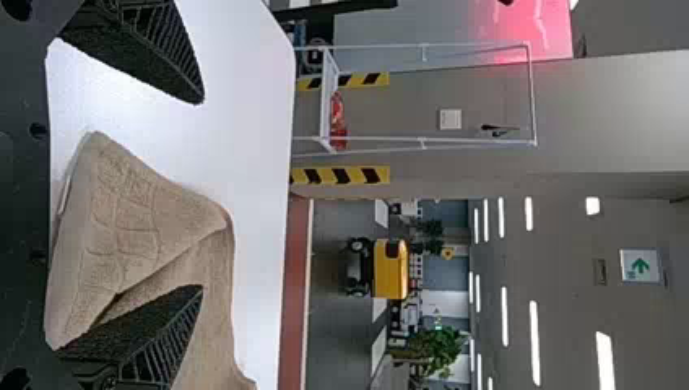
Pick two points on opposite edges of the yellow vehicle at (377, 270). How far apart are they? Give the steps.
True size ~ 72.5 cm
Edges: (376, 295), (379, 239)
Size in pixels = sqrt((379 - 376)**2 + (295 - 239)**2) = 56 px
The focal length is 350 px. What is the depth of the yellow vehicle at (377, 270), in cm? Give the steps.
Depth = focal length * true size / size in pixels = 350 * 72.5 / 56 = 453.1 cm
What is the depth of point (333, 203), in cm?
399.3
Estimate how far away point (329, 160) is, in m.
2.261
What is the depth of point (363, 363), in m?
5.585
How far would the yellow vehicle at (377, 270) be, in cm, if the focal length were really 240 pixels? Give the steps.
Depth = focal length * true size / size in pixels = 240 * 72.5 / 56 = 310.7 cm
